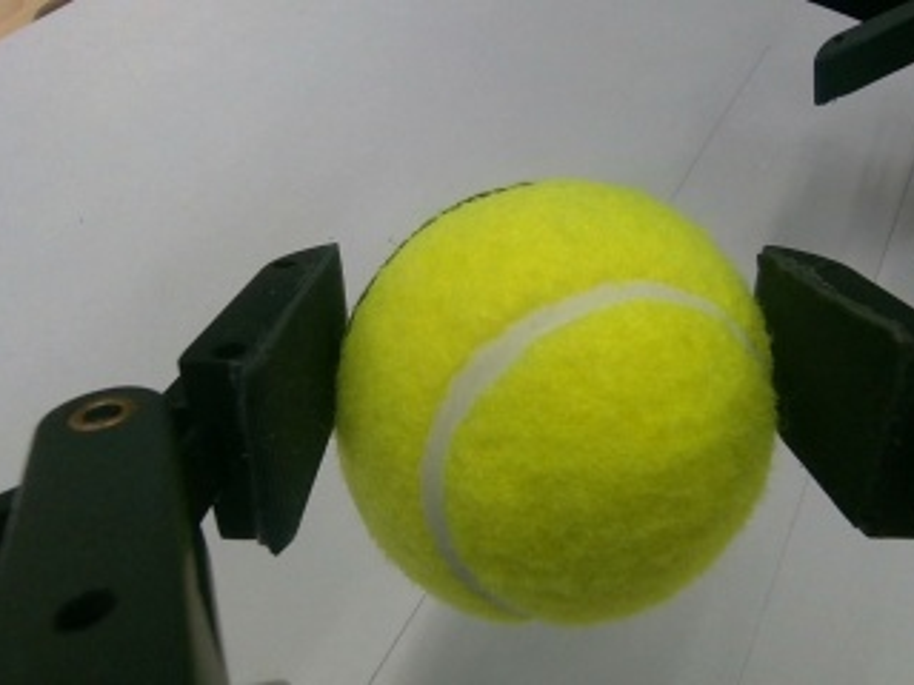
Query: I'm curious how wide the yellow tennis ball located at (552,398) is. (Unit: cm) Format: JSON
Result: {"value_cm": 6.4}
